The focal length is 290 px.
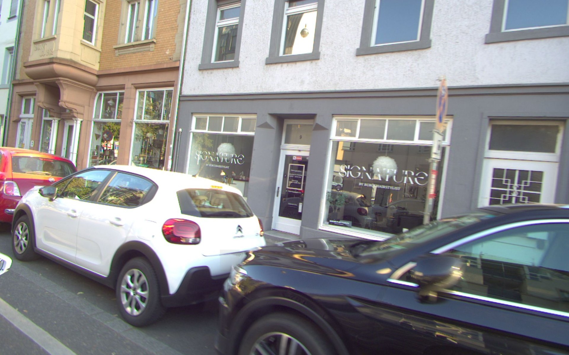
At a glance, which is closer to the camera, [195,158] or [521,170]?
[521,170]

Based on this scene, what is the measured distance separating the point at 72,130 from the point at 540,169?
15.2 metres

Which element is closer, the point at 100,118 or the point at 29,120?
the point at 100,118

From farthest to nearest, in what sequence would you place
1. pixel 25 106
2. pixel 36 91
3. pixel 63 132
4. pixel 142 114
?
pixel 25 106, pixel 36 91, pixel 63 132, pixel 142 114

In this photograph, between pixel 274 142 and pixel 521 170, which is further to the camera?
pixel 274 142

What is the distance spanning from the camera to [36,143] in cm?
1325

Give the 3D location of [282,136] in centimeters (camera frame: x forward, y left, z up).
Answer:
(771, 8, 124)

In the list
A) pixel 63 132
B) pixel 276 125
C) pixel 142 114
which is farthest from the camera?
pixel 63 132

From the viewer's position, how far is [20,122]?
14590 mm

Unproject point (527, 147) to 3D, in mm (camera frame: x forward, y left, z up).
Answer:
(5037, -4163, 626)

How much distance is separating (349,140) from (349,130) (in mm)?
270

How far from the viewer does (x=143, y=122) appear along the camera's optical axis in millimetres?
9885

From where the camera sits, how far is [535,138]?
197 inches

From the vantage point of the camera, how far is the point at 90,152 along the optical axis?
1145 centimetres

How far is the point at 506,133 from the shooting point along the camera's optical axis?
17.2 ft

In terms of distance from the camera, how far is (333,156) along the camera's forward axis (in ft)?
23.0

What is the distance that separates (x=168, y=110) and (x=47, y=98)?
571 centimetres

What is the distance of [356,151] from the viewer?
1127 centimetres

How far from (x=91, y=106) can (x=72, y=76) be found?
1243 millimetres

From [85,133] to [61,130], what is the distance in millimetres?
1669

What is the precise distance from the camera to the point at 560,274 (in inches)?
92.0

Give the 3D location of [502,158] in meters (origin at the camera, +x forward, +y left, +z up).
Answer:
(5.22, -3.86, 0.46)

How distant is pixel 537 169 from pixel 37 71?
14920 millimetres
